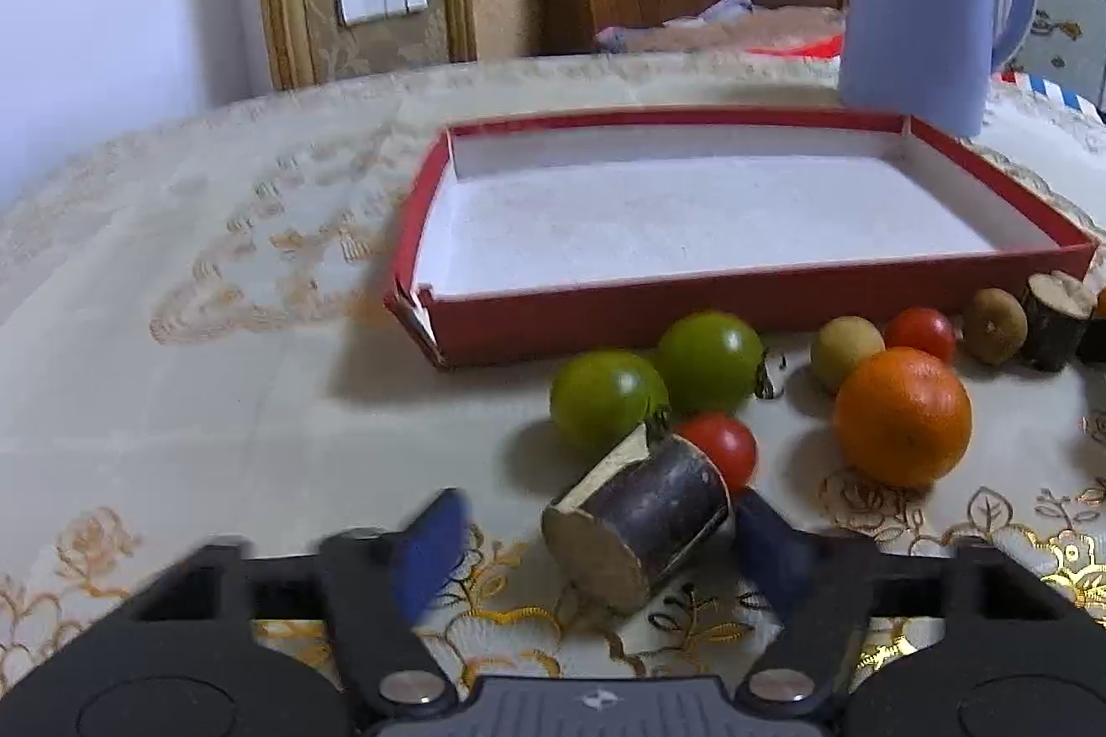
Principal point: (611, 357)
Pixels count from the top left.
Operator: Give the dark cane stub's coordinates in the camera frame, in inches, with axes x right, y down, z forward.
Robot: (0.3, 1.5, 5.2)
